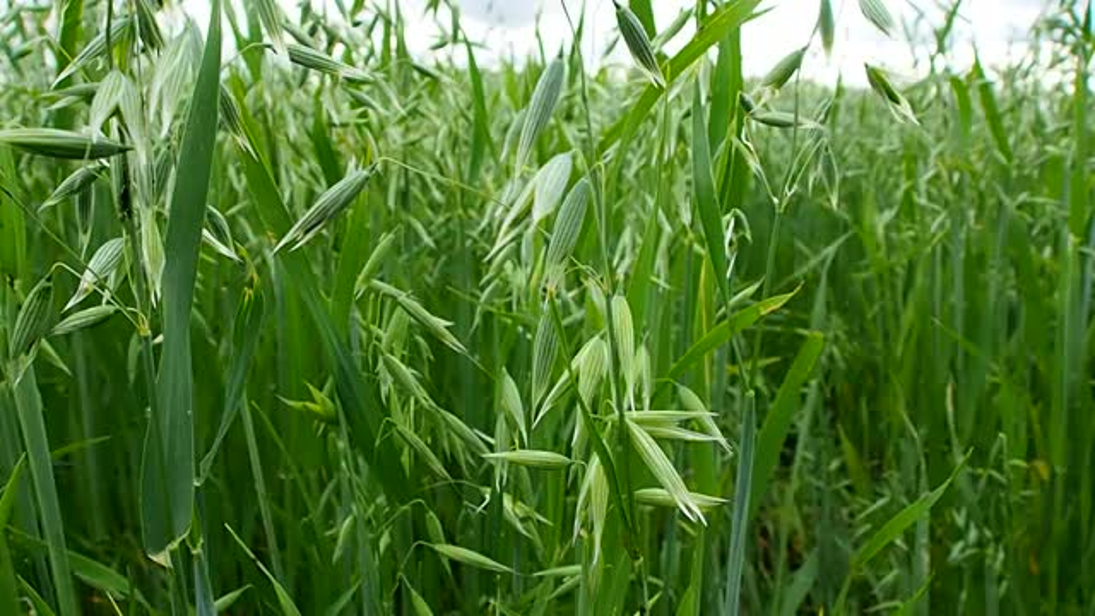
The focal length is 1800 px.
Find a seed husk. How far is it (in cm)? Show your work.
Position in the image: (327, 207)
Endpoints: (274, 252), (375, 165)
Size in the image = sqrt((375 - 274)**2 + (252 - 165)**2) = 133 px
True size ~ 2.6 cm
Depth = focal length * true size / size in the image = 1800 * 2.6 / 133 = 35.2 cm
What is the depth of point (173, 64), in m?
0.320
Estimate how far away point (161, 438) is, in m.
0.331
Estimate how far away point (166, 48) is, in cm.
32.4
